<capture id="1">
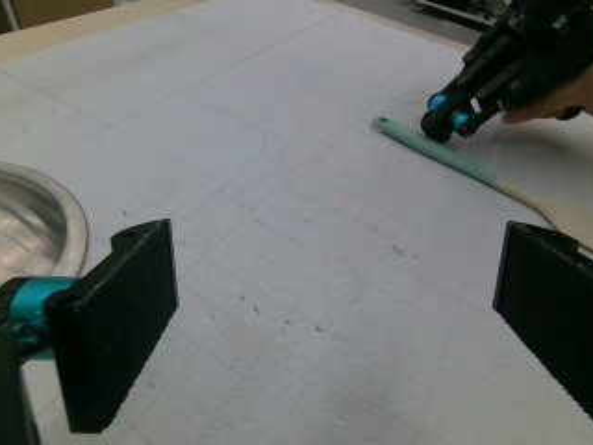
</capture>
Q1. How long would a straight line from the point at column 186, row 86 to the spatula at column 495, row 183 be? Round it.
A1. 26 cm.

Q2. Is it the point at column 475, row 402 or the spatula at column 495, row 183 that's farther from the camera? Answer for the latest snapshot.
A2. The spatula at column 495, row 183.

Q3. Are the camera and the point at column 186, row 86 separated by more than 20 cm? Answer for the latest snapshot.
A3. Yes.

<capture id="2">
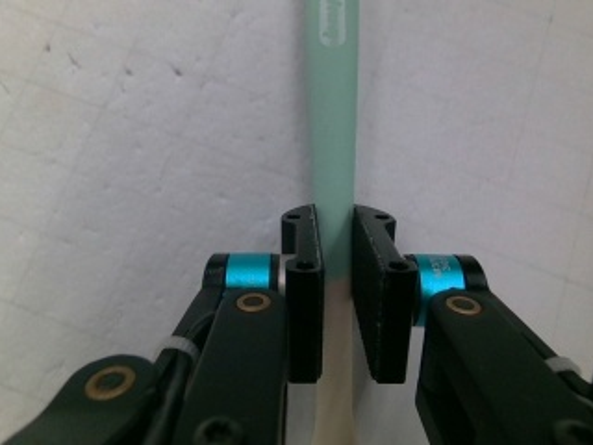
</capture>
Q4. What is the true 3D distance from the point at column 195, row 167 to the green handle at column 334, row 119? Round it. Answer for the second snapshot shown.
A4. 4 cm.

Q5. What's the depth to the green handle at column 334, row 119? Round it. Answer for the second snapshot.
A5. 10 cm.

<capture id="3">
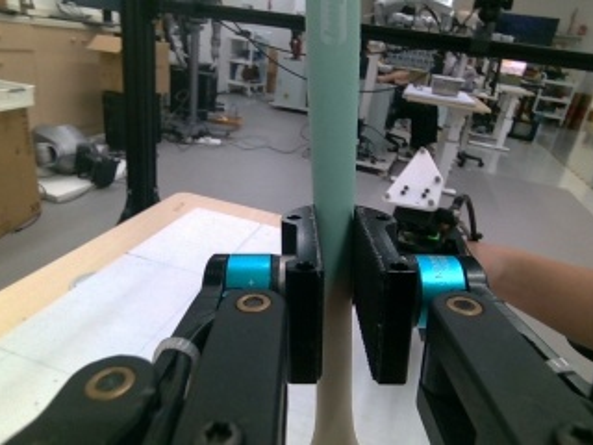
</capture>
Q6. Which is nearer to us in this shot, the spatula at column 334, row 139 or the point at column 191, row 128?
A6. The spatula at column 334, row 139.

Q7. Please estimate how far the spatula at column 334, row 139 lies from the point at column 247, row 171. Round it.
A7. 284 cm.

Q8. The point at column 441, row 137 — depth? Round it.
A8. 333 cm.

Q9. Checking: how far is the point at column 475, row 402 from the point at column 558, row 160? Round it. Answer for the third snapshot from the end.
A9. 26 cm.

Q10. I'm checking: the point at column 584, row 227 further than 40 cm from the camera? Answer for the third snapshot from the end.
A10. No.

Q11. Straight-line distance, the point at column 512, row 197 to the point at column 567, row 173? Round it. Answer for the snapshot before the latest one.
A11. 2 cm.

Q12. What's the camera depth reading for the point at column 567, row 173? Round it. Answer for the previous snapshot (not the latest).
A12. 12 cm.

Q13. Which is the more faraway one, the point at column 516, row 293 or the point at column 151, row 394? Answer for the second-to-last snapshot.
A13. The point at column 516, row 293.

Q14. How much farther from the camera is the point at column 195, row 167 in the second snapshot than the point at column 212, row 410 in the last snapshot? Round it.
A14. 7 cm.

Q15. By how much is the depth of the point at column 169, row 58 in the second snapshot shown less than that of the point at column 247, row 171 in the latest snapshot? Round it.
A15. 277 cm.

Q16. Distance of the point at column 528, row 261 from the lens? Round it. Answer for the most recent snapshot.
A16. 45 cm.

